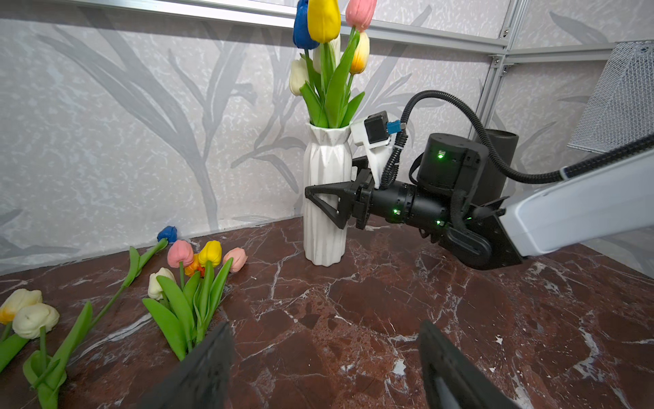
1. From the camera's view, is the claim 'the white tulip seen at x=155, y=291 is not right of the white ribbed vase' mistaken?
No.
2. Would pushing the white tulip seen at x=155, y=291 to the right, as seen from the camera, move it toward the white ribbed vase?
Yes.
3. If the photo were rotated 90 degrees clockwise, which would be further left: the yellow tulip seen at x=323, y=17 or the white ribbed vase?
The white ribbed vase.
